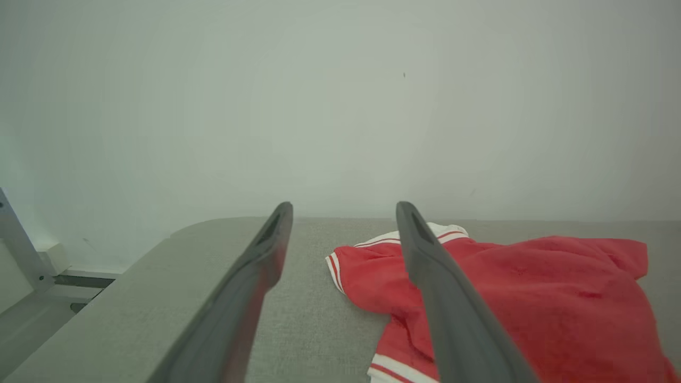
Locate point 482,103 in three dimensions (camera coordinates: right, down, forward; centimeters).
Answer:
(30.0, -21.0, 53.7)

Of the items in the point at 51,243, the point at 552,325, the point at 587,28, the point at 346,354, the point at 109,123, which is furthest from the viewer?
the point at 51,243

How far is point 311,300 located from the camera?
0.916 ft

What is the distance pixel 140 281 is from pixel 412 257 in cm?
37.9

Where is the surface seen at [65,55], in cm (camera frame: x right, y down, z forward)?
(-61.0, -33.0, 53.2)

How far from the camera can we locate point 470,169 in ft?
1.93

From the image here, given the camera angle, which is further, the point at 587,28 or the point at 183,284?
the point at 587,28

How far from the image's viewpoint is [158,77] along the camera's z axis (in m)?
0.54

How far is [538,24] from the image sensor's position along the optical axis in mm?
480

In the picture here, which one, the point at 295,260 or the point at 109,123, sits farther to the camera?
the point at 109,123

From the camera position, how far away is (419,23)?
49.1cm

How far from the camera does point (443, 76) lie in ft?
1.71

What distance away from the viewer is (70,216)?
26.77 inches

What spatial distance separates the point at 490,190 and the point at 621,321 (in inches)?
19.13

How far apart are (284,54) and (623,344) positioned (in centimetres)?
61.3

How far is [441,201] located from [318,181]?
299mm

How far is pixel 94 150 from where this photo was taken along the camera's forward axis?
610mm

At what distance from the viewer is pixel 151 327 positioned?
25.8 centimetres

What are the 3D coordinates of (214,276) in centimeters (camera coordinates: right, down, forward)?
(-15.9, 9.4, 32.5)

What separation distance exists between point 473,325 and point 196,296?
315mm

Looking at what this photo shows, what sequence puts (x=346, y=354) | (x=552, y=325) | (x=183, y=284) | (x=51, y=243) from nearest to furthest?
1. (x=552, y=325)
2. (x=346, y=354)
3. (x=183, y=284)
4. (x=51, y=243)

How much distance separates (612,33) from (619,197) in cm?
37.2

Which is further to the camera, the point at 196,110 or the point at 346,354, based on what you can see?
the point at 196,110
